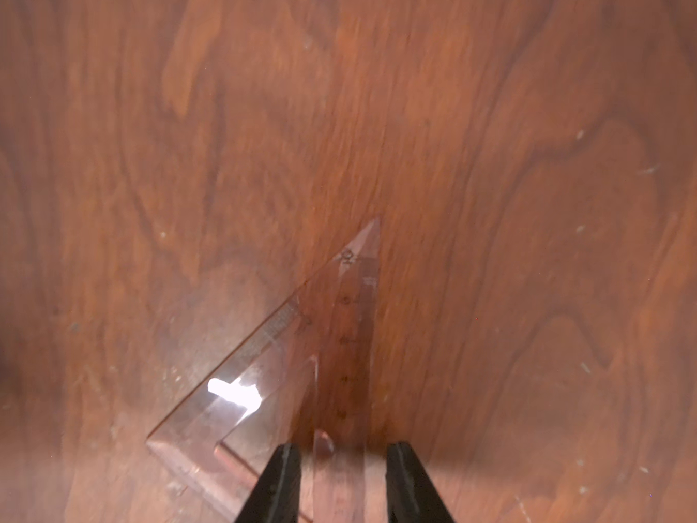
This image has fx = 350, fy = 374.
Along the camera's viewing axis, the point at [451, 137] is 3.2 inches out.
From the point at [157, 98] to the point at [17, 513] it is 4.8 inches.
The camera sees the point at [374, 452] at a depth of 3.9 inches.
Of the point at [17, 513] and the point at [157, 98], the camera is closer to the point at [157, 98].
In this image, the depth of the point at [590, 330] is roughly 3.6 inches.
